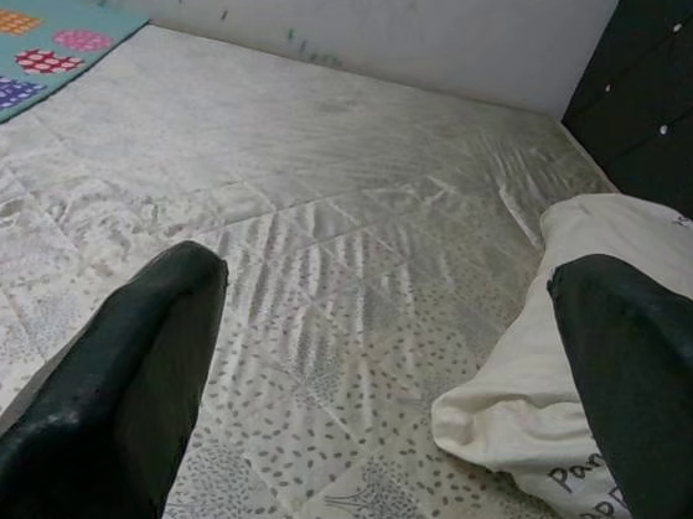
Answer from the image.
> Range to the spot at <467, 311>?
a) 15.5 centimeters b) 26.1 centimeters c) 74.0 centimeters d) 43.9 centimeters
c)
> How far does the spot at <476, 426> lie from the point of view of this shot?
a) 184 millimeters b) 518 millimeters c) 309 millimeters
b)
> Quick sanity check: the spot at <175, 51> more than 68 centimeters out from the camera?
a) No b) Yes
b)
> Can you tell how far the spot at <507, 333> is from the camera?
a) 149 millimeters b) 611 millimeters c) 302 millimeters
b)
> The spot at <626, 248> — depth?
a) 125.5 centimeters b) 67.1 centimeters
b)
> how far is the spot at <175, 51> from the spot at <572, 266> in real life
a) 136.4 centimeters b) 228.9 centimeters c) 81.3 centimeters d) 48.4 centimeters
a)
